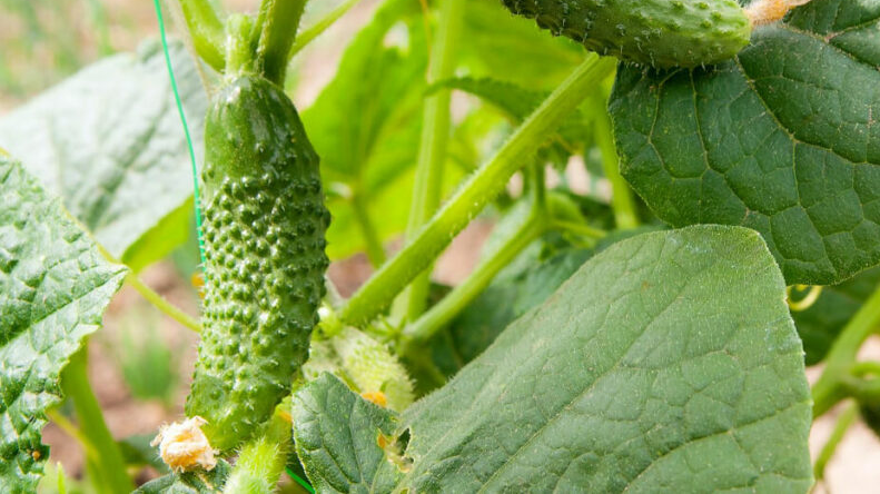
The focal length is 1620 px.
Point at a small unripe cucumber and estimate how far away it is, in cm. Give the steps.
Pixel: (254, 258)
Edge pixels: (244, 440), (268, 80)
Apparent size = sqrt((268 - 244)^2 + (440 - 80)^2) = 361 px
Actual size: about 8.7 cm
Distance = focal length * actual size / apparent size = 1620 * 8.7 / 361 = 39.0 cm
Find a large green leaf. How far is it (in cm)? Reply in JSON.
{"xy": [834, 53], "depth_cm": 39.9}
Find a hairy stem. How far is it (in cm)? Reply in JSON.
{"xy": [433, 138], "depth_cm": 51.2}
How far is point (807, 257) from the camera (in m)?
0.378
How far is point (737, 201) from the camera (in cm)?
38.7
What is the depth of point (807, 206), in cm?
38.3
